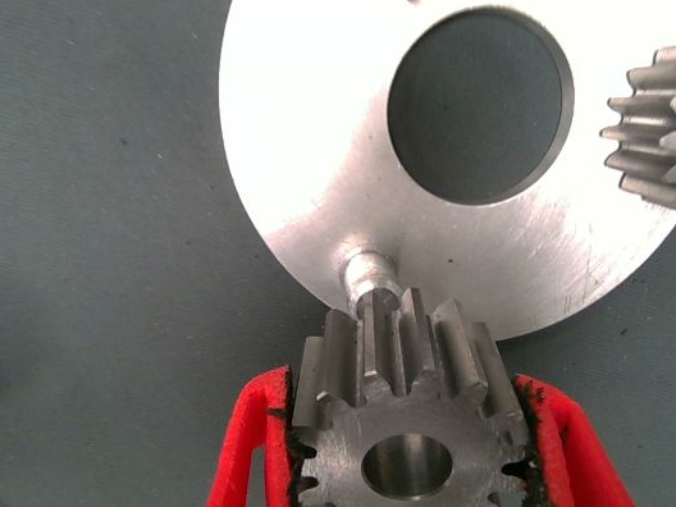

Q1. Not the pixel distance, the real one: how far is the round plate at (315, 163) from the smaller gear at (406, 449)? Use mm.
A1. 79 millimeters

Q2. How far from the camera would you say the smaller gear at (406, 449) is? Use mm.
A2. 89 millimeters

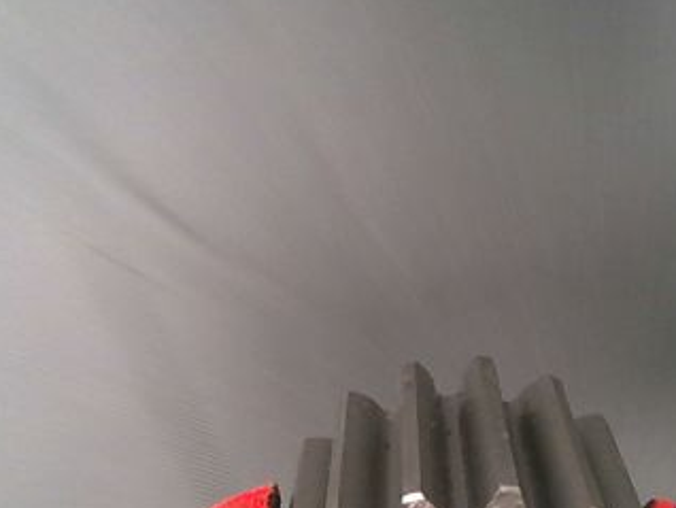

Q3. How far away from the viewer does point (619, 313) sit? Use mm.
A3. 151 millimeters

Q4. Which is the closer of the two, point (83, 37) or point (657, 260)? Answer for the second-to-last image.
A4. Point (83, 37)

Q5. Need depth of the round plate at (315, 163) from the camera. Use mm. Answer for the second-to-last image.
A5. 137 millimeters

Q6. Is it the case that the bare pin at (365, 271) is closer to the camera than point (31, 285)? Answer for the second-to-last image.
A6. Yep

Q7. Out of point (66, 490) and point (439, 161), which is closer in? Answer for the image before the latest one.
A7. Point (439, 161)

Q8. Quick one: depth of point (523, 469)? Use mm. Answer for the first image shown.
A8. 82 millimeters

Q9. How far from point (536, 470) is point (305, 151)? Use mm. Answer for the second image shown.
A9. 83 millimeters

